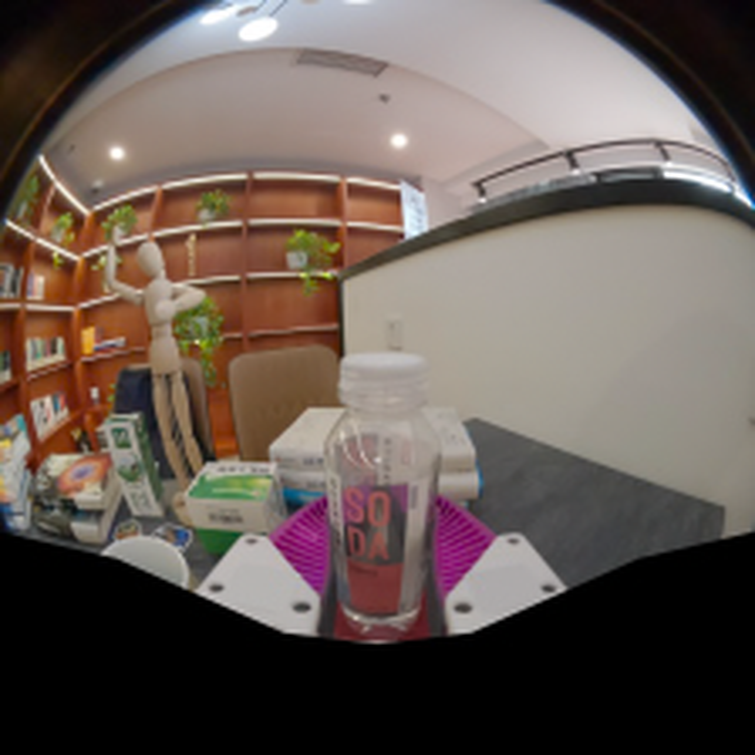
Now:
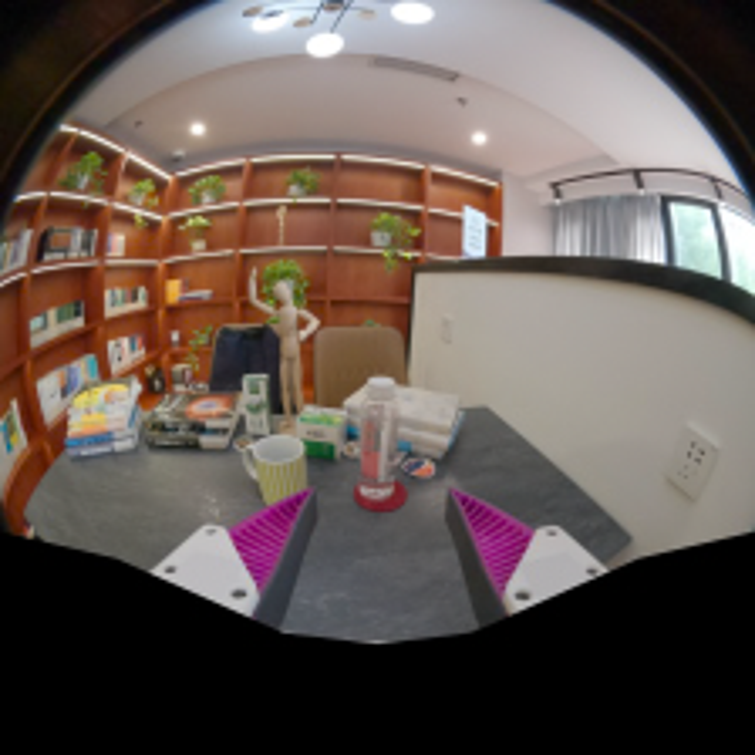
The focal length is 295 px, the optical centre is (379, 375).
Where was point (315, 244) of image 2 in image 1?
[227, 273]
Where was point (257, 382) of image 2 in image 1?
[125, 428]
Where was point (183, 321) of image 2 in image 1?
[100, 376]
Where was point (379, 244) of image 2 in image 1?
[295, 266]
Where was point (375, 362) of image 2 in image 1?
[308, 391]
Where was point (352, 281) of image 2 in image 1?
[269, 311]
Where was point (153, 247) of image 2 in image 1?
[69, 291]
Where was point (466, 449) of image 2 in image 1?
[492, 485]
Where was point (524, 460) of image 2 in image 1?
[573, 475]
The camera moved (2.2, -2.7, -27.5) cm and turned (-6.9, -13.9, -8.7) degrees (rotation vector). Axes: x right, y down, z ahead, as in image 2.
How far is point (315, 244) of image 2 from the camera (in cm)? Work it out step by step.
Match in image 1: (227, 273)
Lens distortion: too large to triangulate
Depth by eye ≈ 234.9 cm
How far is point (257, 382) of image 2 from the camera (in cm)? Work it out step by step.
Match in image 1: (125, 428)
Lens distortion: too large to triangulate
Depth by eye ≈ 57.6 cm
